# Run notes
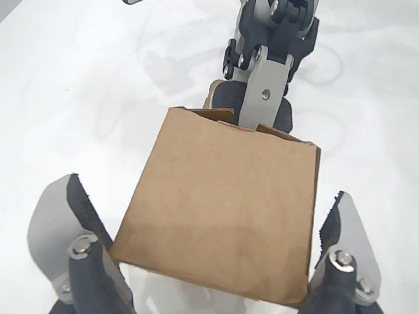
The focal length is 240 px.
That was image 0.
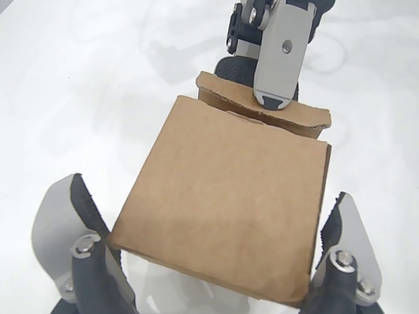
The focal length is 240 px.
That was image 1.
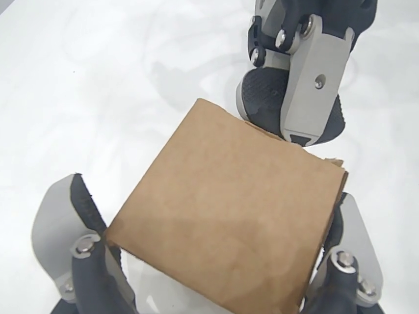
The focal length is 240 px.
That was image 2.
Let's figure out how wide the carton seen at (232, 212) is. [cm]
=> 8.3 cm.
